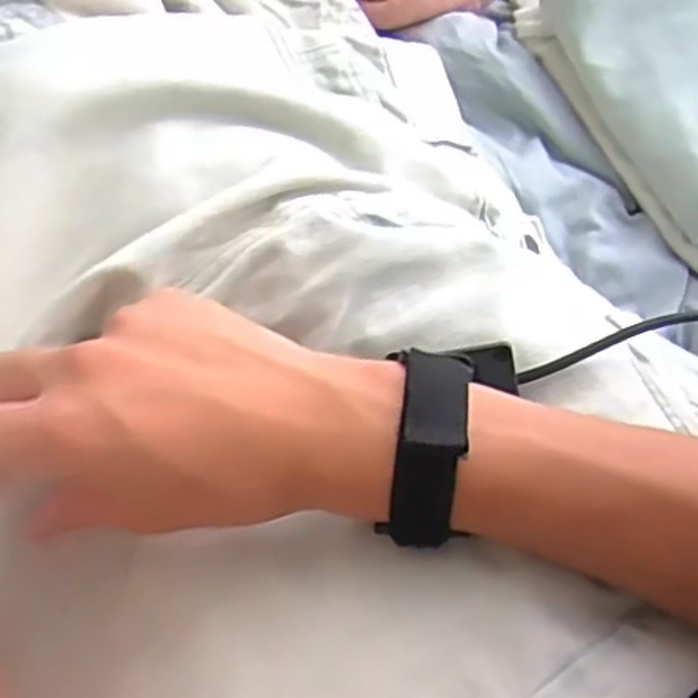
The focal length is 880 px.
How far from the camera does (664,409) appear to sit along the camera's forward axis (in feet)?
1.234

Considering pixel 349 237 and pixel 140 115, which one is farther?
pixel 140 115

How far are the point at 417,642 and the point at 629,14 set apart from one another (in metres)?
0.452

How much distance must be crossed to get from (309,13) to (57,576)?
1.315ft

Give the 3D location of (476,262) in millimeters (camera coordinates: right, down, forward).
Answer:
(58, -39, 400)

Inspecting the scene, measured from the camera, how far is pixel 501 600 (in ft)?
0.995

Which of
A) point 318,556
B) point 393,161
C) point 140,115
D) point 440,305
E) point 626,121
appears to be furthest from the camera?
point 626,121

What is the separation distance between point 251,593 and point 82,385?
0.095m

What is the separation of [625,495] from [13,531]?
229mm

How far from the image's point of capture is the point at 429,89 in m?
0.570

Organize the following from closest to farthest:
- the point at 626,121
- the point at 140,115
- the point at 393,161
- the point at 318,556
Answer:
the point at 318,556
the point at 140,115
the point at 393,161
the point at 626,121

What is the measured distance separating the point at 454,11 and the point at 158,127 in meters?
0.301

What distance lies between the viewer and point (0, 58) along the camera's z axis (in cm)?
49.0

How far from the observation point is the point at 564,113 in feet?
1.975

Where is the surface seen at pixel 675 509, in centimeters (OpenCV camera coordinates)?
(10.9, 5.3, 28.2)

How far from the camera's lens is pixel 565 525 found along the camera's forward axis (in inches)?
11.65

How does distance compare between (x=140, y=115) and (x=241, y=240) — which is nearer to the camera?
(x=241, y=240)

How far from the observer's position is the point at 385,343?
1.254ft

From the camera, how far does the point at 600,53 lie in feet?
1.897

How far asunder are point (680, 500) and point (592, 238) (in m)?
0.313

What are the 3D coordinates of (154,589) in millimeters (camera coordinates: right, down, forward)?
(-72, 90, 332)

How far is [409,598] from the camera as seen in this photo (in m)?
0.306

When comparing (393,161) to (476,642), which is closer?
(476,642)
